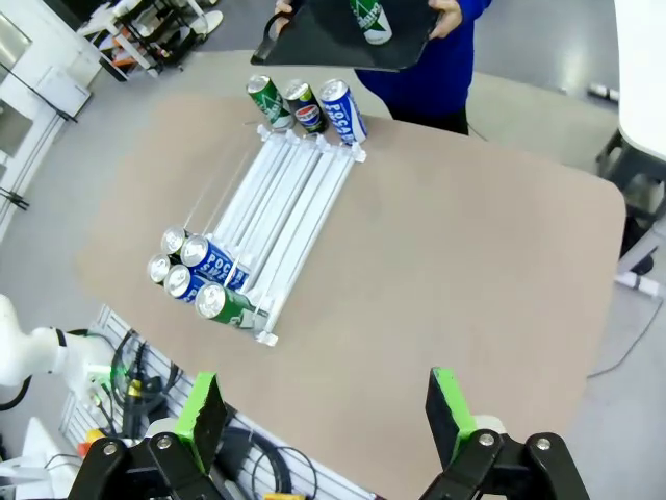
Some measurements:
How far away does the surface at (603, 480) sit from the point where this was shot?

39.2 inches

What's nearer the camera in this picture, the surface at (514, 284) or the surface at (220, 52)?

the surface at (514, 284)

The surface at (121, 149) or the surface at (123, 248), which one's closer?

the surface at (123, 248)

